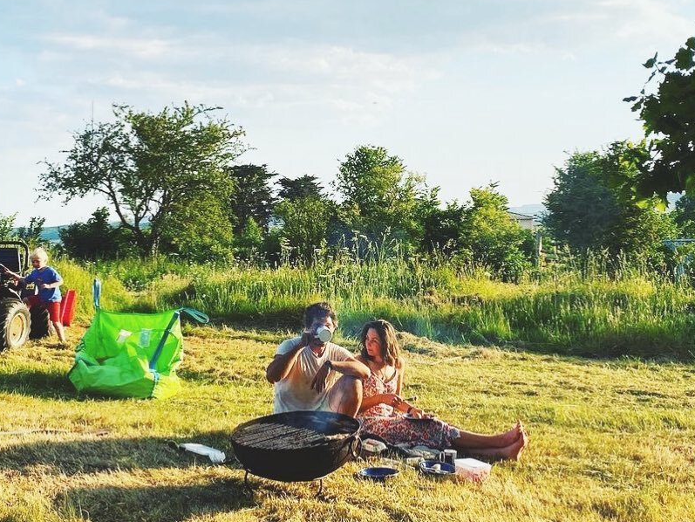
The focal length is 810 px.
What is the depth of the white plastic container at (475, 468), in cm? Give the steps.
Endpoints: (455, 467), (490, 472)
True size ~ 20.1 cm
Size in pixels = sqrt((490 - 455)**2 + (472 - 467)**2) = 35 px
Depth = focal length * true size / size in pixels = 810 * 20.1 / 35 = 465.2 cm
